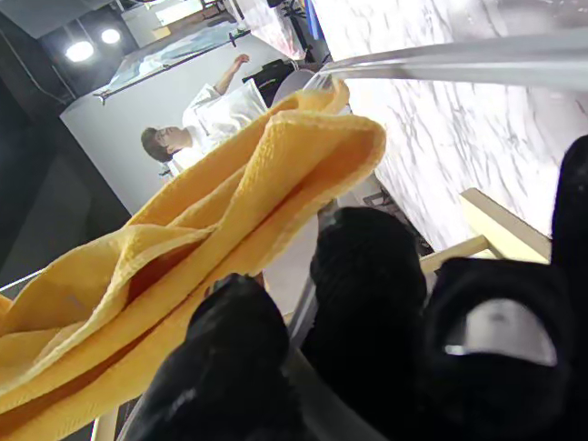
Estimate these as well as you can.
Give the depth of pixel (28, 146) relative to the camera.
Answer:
The estimated depth of pixel (28, 146) from the camera is 436.0 centimetres.
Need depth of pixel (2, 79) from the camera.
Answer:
From the lens, pixel (2, 79) is about 454.8 centimetres away.
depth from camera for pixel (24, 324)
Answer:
The depth of pixel (24, 324) is 25.6 centimetres.
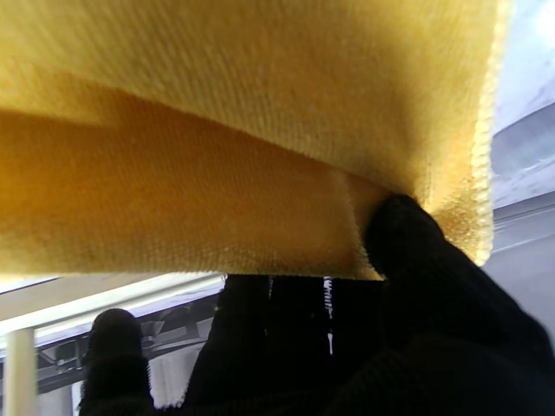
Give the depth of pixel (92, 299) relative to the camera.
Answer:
The estimated depth of pixel (92, 299) from the camera is 18.8 centimetres.
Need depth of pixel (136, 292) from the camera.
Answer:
From the lens, pixel (136, 292) is about 20.6 centimetres away.
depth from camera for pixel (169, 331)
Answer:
The depth of pixel (169, 331) is 41.0 centimetres.
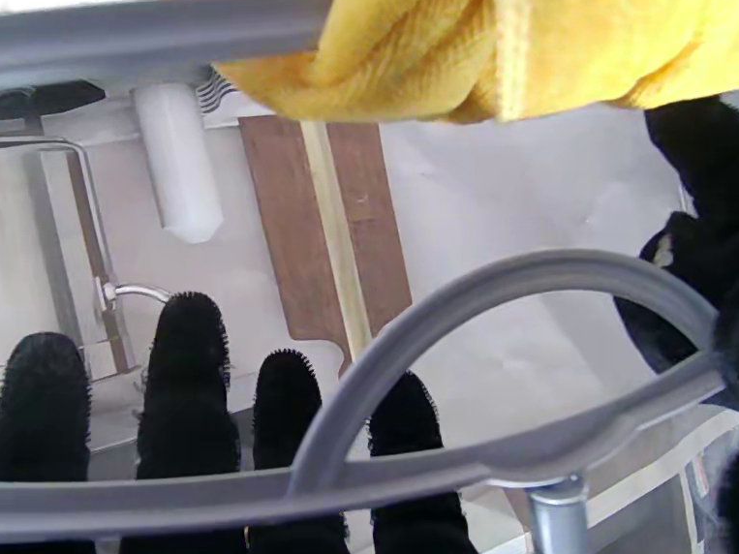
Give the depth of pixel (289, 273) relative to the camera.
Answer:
The estimated depth of pixel (289, 273) from the camera is 54.3 centimetres.
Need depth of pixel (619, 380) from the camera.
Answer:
From the lens, pixel (619, 380) is about 77.2 centimetres away.
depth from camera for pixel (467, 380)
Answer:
The depth of pixel (467, 380) is 63.9 centimetres.
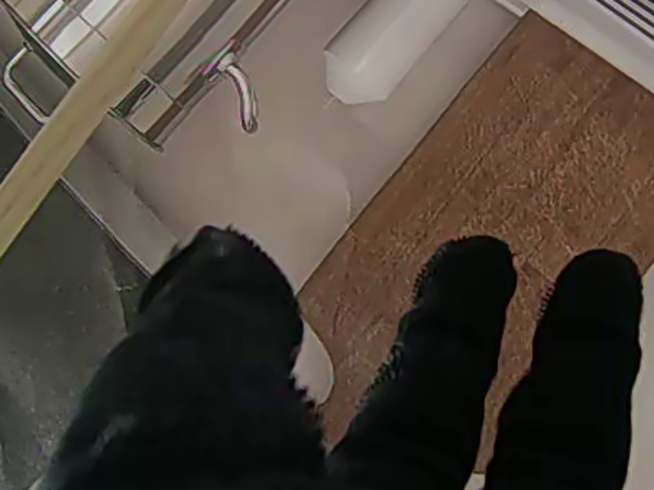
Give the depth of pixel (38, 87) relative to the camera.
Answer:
The estimated depth of pixel (38, 87) from the camera is 65.3 centimetres.
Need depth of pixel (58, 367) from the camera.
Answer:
From the lens, pixel (58, 367) is about 57.3 centimetres away.
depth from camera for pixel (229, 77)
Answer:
The depth of pixel (229, 77) is 56.6 centimetres.
